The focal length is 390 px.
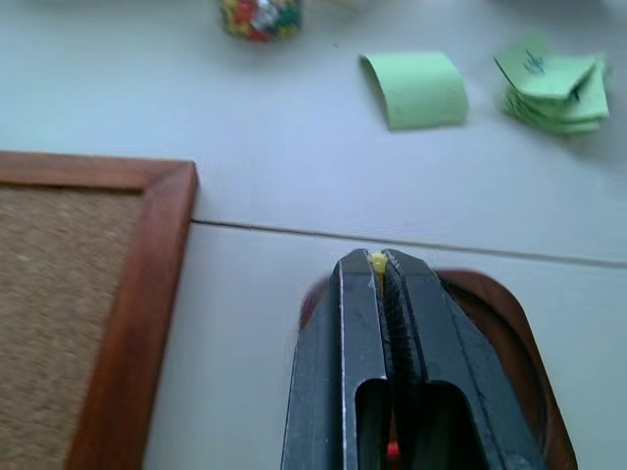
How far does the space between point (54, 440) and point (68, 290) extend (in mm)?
55

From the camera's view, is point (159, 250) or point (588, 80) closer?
point (159, 250)

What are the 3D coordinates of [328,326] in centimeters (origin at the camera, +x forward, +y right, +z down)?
(6.8, 0.4, 1.6)

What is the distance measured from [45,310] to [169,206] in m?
0.064

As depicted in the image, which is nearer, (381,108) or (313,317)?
(313,317)

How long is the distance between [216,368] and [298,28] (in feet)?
0.770

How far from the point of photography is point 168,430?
13.6cm

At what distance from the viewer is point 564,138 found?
0.796 ft

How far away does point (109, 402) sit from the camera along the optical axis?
0.132 meters

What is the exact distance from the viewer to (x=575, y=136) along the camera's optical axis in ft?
0.803

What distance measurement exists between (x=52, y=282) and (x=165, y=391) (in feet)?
0.210

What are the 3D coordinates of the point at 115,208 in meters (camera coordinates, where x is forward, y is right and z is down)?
(0.172, -0.087, -0.012)

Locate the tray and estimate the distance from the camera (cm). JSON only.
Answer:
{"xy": [508, 334], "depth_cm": 15.7}

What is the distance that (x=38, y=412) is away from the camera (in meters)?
0.129

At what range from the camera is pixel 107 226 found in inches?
6.58

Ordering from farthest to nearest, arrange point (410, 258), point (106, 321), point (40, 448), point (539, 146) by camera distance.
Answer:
point (539, 146), point (106, 321), point (40, 448), point (410, 258)

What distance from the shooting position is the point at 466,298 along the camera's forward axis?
165 mm

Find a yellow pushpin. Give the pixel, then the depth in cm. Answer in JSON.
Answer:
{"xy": [375, 260], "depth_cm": 9.0}

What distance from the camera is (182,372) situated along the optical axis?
147 mm
